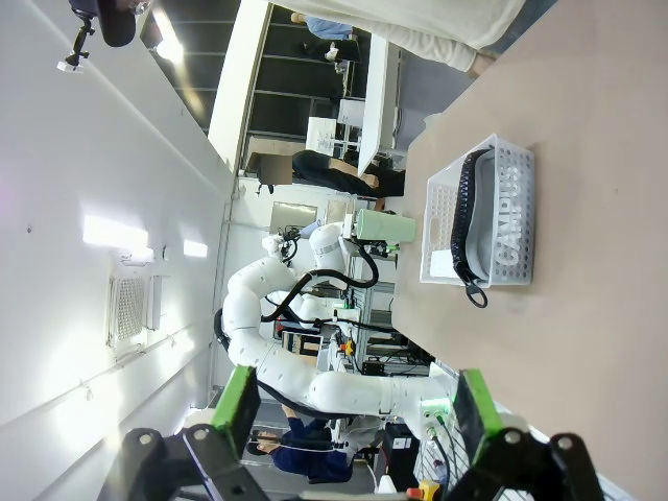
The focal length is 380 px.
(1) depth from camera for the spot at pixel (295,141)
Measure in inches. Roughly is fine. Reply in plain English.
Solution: The z-distance from the camera to the spot at pixel (295,141) is 233 inches.
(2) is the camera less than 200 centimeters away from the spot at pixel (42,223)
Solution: Nope
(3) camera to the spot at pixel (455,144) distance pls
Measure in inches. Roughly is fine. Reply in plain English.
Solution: From the viewpoint of this photo, the spot at pixel (455,144) is 39 inches away.
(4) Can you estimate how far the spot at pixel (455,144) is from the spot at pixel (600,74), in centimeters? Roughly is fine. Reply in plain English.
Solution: Straight-line distance, the spot at pixel (600,74) to the spot at pixel (455,144): 68 centimeters.
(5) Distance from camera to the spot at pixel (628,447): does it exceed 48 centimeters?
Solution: Nope
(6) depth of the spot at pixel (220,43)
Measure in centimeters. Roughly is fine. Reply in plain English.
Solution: Relative to the camera, the spot at pixel (220,43) sits at a depth of 508 centimeters.
